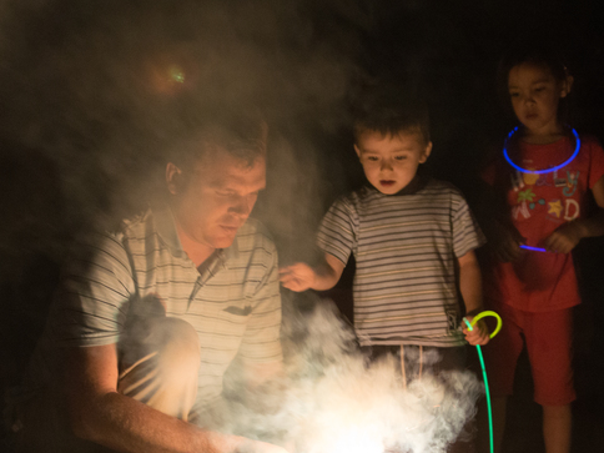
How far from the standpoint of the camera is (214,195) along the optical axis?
7.72 ft

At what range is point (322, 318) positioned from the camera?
3.36 m

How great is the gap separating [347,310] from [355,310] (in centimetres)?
79

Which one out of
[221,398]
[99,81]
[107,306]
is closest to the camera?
[107,306]

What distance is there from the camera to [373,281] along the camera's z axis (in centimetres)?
270

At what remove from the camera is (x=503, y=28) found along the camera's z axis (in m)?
4.65

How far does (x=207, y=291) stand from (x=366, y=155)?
0.79 metres

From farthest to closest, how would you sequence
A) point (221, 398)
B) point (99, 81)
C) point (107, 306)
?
point (99, 81)
point (221, 398)
point (107, 306)

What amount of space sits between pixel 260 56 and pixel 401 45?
3.54 feet

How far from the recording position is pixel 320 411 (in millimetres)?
2795

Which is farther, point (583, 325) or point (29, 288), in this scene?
point (29, 288)

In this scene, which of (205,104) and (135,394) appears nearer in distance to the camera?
(135,394)

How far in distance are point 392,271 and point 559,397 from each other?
0.85 metres

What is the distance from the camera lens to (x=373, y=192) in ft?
9.13

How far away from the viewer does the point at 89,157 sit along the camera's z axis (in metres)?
3.60

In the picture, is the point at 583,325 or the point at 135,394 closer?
the point at 135,394

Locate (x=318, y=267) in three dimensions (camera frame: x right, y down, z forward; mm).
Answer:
(64, 161, 2724)

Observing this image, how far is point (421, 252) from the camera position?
2681mm

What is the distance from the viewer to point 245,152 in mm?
2376

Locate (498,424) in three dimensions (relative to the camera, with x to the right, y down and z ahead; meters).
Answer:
(0.80, 0.81, 2.89)

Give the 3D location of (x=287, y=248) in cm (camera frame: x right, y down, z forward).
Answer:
(-7, 11, 335)

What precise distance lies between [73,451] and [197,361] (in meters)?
0.49

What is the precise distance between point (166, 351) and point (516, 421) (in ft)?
7.65
